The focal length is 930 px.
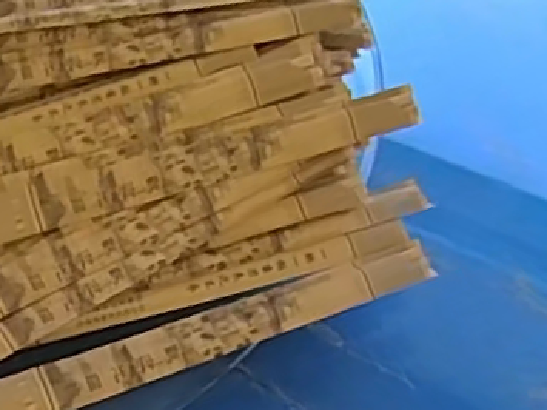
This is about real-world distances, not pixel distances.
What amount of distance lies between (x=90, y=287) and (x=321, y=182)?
149mm

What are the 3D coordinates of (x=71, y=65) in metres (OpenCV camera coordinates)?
(-0.116, -0.080, 0.533)

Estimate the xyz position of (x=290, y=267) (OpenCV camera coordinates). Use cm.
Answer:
(1.0, 3.5, 52.3)

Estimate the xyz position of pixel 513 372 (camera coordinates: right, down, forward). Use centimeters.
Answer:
(14.0, 9.7, 53.9)

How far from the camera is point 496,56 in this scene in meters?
0.85

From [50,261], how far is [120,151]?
0.08 metres

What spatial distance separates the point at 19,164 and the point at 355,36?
22.4 cm

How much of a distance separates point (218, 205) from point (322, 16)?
0.14m

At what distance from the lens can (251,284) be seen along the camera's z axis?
51.4 cm

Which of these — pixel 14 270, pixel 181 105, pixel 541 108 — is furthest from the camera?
pixel 541 108

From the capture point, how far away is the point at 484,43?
85.7 centimetres

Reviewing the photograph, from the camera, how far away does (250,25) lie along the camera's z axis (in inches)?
21.69

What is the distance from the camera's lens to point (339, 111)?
0.54 meters

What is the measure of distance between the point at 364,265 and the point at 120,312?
0.463ft

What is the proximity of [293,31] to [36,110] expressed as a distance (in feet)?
0.52

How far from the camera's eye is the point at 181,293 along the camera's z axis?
501mm

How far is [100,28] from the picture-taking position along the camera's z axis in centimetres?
54.8

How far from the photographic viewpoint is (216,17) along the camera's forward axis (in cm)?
55.5

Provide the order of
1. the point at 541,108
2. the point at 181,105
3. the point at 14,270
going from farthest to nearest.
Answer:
1. the point at 541,108
2. the point at 181,105
3. the point at 14,270

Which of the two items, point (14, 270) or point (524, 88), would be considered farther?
point (524, 88)

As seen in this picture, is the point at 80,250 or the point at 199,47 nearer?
the point at 80,250

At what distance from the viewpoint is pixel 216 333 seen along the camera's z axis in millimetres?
484
